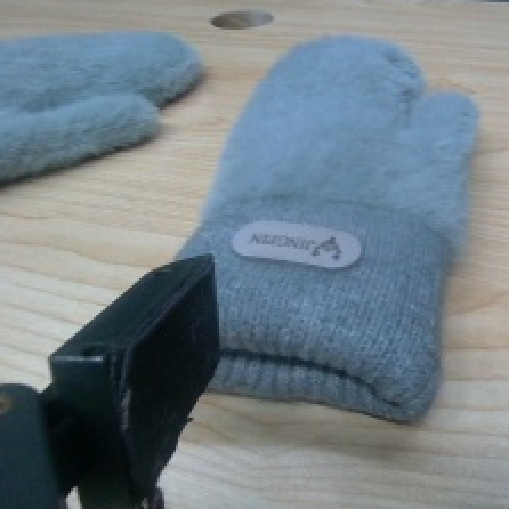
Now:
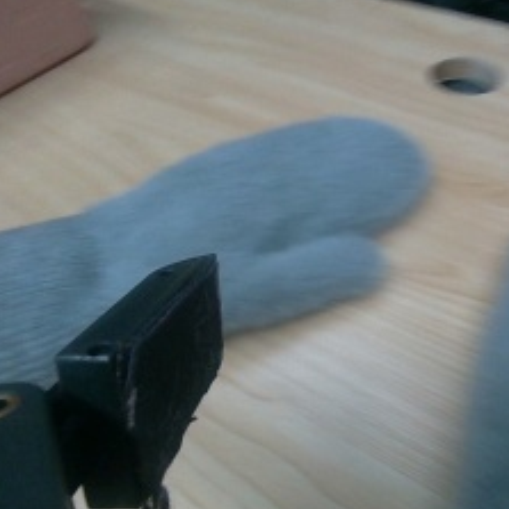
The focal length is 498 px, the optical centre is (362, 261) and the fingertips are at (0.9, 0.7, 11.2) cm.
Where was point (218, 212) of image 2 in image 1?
out of view
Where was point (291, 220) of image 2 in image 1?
[60, 90]
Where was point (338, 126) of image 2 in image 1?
[109, 33]
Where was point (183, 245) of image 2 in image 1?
out of view
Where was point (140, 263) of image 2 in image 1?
out of view
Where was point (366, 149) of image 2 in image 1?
[137, 43]
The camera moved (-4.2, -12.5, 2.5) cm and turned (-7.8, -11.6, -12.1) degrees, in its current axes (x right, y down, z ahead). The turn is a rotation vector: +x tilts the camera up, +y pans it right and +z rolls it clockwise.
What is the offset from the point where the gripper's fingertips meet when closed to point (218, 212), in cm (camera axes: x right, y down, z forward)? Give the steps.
Same point in image 1: out of view, so can't triangulate
Depth ~ 22.0 cm
Right of the camera = (x - centre x) * depth / focal length = (218 - 362) * 22.0 / 498 = -6.4 cm
Down from the camera = (y - centre y) * depth / focal length = (212 - 261) * 22.0 / 498 = -2.2 cm
From the fingertips = (right, down, depth) - fingertips = (-6.4, -2.2, 22.0) - (0.9, 0.7, 11.2) = (-7.3, -2.9, 10.8) cm
Would closing now pinch that exact spot? no
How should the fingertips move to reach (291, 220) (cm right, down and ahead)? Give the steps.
Same point in image 1: (60, 90)
Lens distortion: small
With the camera's turn undone = (60, 90) rotated by (7.8, 11.6, 12.1) degrees = (216, -19)
Parallax in y = -19 - 220 = -239 px
Pixels from centre = -19 - 261 = -280 px
Depth = (focal length * move down - pixels from centre * move ahead) / parallax = (498 * (-12.5) - (-280) * 2.5) / (-239) = (-6225 - (-700)) / (-239) = -5525 / (-239) = 23.1 cm
Right of the camera = (x - centre x) * depth / focal length = (291 - 362) * 23.1 / 498 = -3.3 cm
Down from the camera = (y - centre y) * depth / focal length = (220 - 261) * 23.1 / 498 = -1.9 cm
From the fingertips = (right, down, depth) - fingertips = (-3.3, -1.9, 23.1) - (0.9, 0.7, 11.2) = (-4.2, -2.6, 11.9) cm
Would closing now pinch that exact spot? no
